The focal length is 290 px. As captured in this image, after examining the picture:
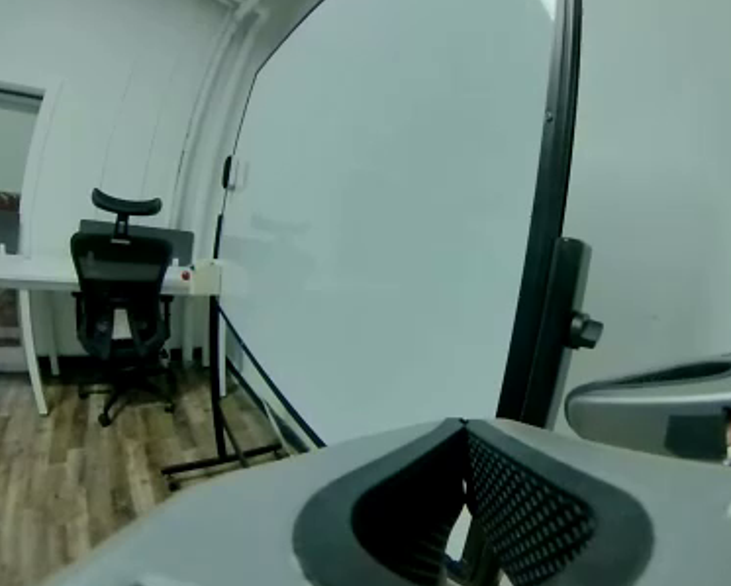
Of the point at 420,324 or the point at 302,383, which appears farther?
the point at 302,383

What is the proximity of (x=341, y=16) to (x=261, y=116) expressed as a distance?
1.330ft

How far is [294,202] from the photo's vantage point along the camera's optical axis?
0.564 meters

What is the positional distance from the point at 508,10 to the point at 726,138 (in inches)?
23.12

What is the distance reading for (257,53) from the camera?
7.059 ft

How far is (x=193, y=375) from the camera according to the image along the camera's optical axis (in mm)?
2134

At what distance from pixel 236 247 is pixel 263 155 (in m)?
0.281

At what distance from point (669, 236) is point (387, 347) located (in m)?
0.605

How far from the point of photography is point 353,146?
0.415 meters

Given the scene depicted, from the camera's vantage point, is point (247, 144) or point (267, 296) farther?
point (247, 144)

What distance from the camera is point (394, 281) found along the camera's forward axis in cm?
33.4

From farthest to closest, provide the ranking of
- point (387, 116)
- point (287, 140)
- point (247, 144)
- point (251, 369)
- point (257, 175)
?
point (251, 369)
point (247, 144)
point (257, 175)
point (287, 140)
point (387, 116)

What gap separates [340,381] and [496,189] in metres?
0.329

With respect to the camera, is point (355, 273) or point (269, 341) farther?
point (269, 341)

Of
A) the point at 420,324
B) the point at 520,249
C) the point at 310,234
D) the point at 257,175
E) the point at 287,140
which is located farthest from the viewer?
the point at 257,175

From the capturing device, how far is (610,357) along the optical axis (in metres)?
0.482

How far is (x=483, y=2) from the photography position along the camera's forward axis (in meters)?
0.237

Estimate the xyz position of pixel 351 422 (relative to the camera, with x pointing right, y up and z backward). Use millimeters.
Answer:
(-25, -178, -405)

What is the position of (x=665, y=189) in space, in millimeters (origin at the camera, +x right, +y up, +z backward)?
(603, 221, -383)

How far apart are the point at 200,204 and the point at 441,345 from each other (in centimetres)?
242.6

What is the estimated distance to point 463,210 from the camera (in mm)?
258

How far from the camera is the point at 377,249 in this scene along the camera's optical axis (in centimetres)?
36.1

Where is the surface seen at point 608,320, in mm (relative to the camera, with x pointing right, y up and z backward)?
(508, -67, -488)
